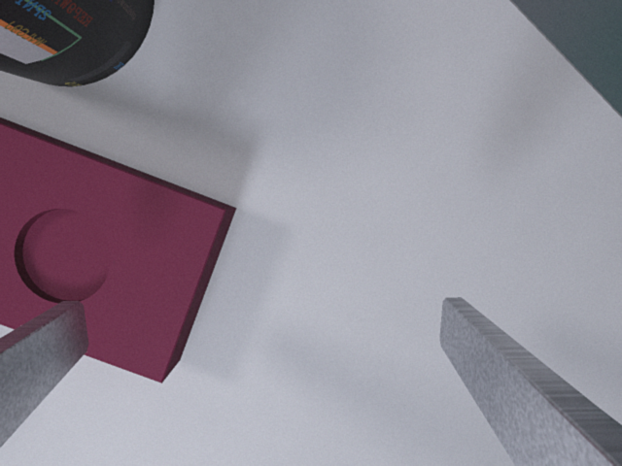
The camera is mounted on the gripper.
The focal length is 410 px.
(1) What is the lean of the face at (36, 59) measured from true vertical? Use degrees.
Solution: 3°
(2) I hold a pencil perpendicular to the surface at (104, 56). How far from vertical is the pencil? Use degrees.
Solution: 86°
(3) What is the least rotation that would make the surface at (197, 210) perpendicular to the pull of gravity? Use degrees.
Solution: 0°
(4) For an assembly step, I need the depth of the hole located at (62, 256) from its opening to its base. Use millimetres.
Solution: 5 mm
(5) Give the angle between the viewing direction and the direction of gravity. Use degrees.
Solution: 5°
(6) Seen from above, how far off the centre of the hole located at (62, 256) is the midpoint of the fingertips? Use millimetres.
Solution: 78 mm
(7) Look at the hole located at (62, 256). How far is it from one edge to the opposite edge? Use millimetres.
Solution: 35 mm
